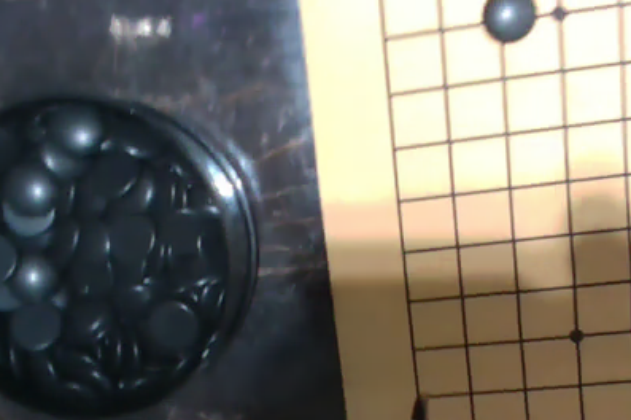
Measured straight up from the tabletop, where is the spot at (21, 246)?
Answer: 1.7 in
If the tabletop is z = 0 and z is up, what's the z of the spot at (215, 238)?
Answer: 1.8 in
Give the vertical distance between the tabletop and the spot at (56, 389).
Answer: 2.0 in
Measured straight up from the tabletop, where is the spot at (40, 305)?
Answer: 1.6 in
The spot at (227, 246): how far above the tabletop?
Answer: 1.8 in
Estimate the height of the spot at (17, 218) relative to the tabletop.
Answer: 1.7 in
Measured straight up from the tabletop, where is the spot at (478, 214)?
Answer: 0.0 in
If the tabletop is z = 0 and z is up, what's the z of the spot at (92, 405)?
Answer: 2.0 in
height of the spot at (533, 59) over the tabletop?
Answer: 0.0 in
